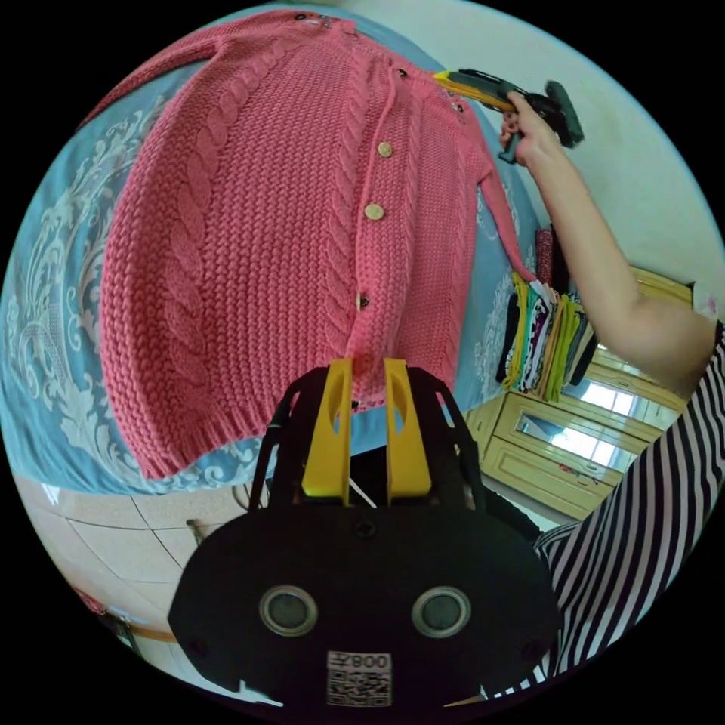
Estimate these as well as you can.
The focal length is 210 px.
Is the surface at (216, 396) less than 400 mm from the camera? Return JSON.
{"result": true}
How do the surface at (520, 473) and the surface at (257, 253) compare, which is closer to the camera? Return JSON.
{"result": "surface at (257, 253)"}
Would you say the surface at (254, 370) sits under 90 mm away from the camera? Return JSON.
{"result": false}
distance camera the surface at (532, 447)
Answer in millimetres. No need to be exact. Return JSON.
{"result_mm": 1346}
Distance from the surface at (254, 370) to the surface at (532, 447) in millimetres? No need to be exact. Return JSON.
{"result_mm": 1970}
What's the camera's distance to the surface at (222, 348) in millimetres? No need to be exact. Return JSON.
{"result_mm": 138}
